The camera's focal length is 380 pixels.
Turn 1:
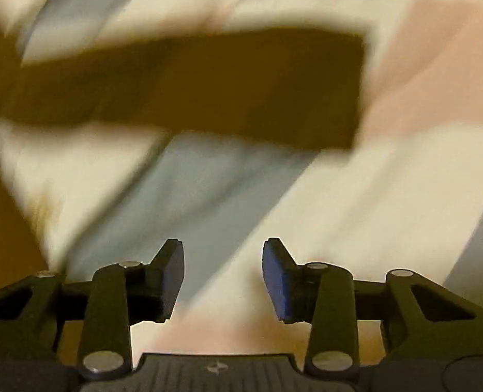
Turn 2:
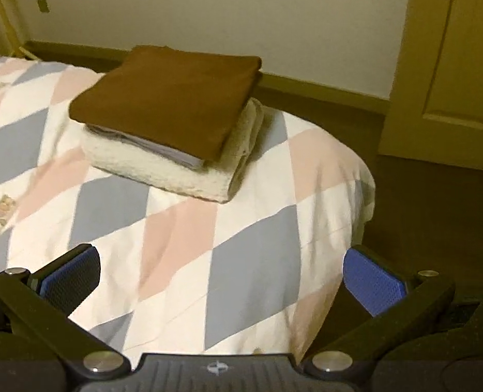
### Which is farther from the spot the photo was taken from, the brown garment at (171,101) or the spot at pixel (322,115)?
The spot at pixel (322,115).

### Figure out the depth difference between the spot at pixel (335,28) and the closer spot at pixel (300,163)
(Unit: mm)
812 mm.

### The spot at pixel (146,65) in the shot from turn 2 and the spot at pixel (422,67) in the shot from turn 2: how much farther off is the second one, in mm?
440 mm.

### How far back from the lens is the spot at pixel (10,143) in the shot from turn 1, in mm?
314 mm.

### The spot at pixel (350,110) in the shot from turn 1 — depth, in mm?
244 mm.

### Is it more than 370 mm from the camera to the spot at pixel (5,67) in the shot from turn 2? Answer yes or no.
Yes.

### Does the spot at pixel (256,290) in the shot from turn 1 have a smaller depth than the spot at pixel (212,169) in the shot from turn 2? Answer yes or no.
Yes.

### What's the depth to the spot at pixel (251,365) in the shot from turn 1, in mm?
61 mm.

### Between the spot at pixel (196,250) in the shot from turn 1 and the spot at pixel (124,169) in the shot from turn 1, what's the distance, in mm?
81 mm.

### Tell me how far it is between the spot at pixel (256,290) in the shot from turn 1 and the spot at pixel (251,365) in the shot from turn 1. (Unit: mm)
180 mm.

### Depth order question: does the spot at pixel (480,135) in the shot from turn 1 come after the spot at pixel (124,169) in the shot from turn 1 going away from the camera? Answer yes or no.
No.

